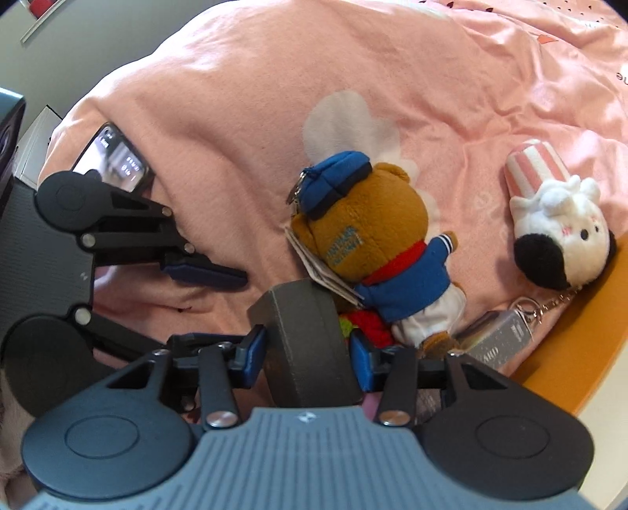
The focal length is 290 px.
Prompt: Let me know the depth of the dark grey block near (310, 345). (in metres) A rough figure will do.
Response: 0.12 metres

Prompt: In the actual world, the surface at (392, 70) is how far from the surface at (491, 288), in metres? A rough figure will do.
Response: 0.17 metres

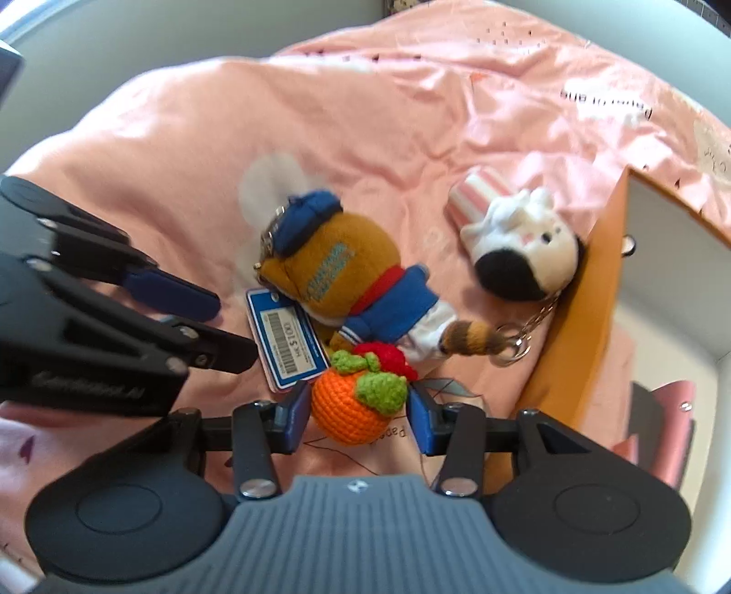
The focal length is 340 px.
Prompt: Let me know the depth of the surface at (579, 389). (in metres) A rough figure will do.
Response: 0.11 metres

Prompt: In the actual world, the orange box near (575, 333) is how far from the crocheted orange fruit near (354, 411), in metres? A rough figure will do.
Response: 0.12 metres

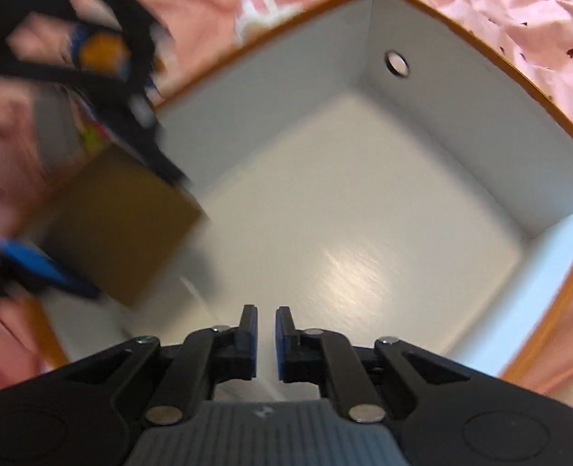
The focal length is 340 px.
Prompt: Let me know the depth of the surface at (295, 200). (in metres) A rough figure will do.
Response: 0.28 metres

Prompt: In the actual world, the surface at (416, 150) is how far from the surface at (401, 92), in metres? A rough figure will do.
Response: 0.05 metres

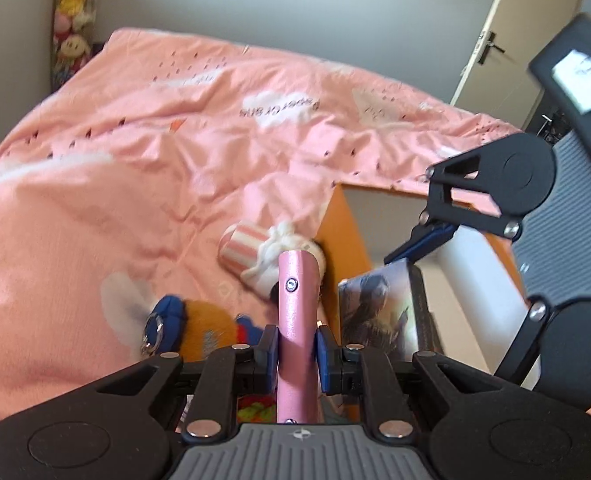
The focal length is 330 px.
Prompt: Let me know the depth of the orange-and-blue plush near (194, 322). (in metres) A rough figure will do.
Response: 0.22 metres

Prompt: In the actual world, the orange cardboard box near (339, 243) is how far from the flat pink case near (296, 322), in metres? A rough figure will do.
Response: 0.20 metres

